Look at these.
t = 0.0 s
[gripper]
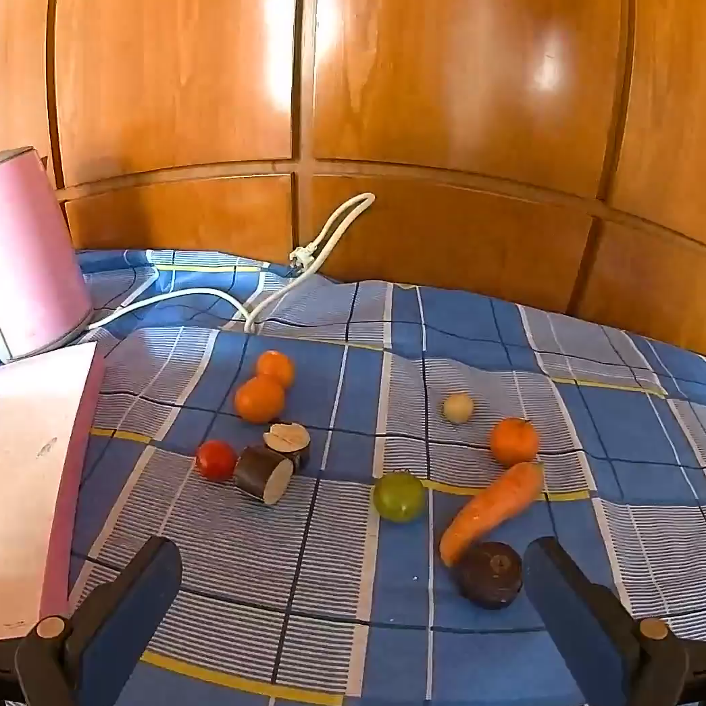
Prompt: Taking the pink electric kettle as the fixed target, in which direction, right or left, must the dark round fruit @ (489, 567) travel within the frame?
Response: left

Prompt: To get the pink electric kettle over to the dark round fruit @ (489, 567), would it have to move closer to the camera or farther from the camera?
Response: closer

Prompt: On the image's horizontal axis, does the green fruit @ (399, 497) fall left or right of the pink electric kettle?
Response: right

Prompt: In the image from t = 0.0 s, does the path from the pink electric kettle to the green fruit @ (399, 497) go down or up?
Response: down

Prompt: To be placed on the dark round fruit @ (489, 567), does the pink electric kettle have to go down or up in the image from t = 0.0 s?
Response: down

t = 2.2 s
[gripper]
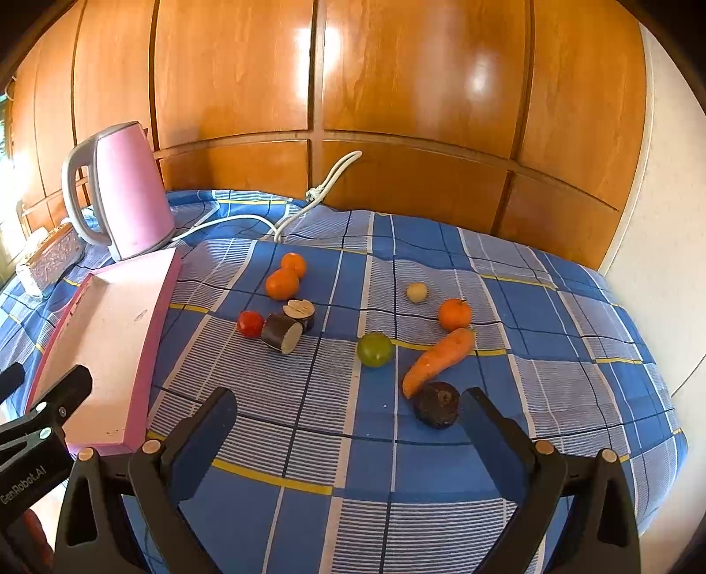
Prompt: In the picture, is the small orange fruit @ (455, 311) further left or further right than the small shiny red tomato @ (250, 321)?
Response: right

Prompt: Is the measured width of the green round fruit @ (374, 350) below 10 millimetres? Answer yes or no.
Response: no

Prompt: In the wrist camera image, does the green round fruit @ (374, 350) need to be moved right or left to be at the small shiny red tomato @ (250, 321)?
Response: left

